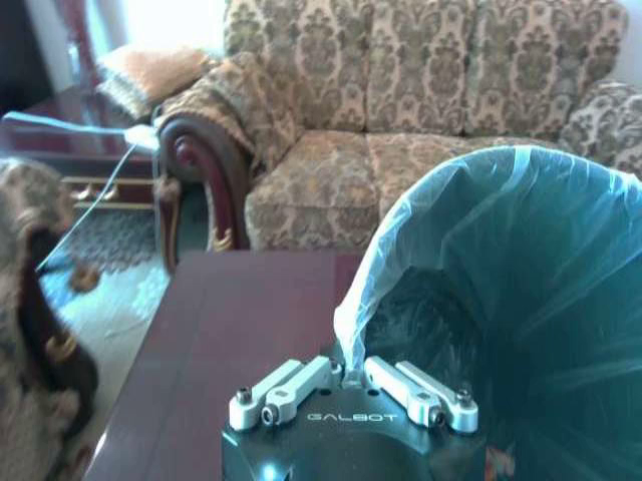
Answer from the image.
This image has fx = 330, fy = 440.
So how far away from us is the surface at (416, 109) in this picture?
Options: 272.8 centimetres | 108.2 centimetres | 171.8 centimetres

171.8 centimetres

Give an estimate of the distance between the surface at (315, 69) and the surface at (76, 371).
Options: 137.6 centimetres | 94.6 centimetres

137.6 centimetres

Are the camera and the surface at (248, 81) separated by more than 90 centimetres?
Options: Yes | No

Yes

